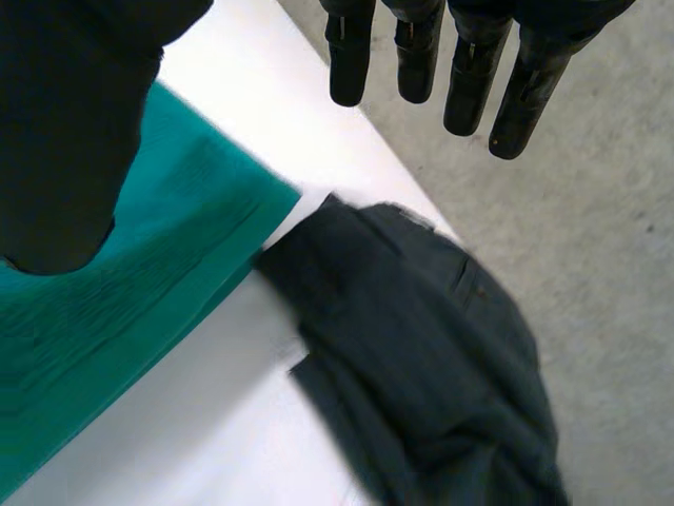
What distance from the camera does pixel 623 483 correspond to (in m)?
0.67

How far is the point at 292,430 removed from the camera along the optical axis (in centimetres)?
22.7

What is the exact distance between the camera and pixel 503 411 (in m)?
0.24

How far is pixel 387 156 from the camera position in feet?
1.96

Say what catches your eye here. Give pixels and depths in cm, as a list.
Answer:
- dark folded garment [422, 348]: 23.9 cm

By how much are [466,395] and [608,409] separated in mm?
554

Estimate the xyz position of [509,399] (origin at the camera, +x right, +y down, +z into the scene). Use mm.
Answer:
(108, 91, 252)

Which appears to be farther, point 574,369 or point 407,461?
point 574,369

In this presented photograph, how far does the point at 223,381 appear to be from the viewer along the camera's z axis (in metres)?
0.21

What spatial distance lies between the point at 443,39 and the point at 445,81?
54mm

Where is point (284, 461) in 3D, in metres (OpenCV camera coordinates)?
(-0.025, 0.110, 0.214)

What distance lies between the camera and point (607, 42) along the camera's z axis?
1.600ft

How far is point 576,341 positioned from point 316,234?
55.0 centimetres

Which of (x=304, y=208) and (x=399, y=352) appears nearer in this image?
(x=399, y=352)

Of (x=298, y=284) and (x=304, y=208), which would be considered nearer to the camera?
(x=298, y=284)

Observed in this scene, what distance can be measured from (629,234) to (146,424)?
23.90 inches

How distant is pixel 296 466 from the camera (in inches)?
8.54

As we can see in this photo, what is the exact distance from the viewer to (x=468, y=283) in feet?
1.03
